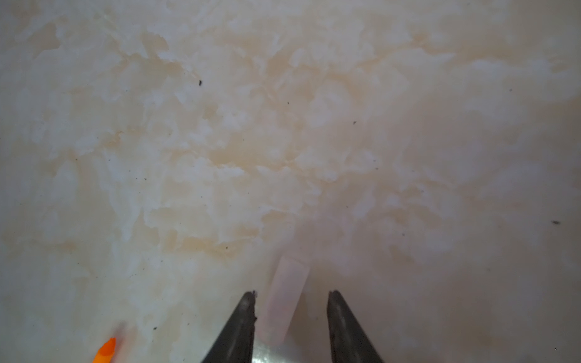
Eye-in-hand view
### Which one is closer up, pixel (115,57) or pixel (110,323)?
pixel (110,323)

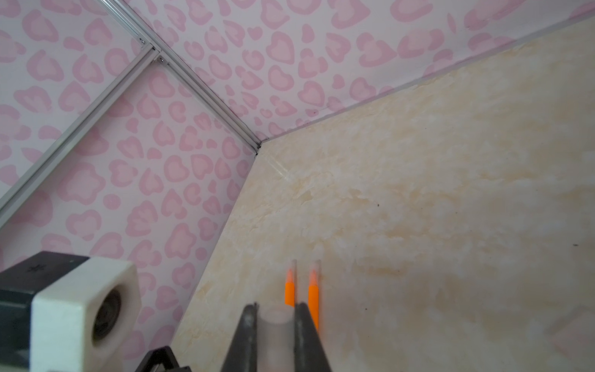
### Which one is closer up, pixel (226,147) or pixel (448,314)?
pixel (448,314)

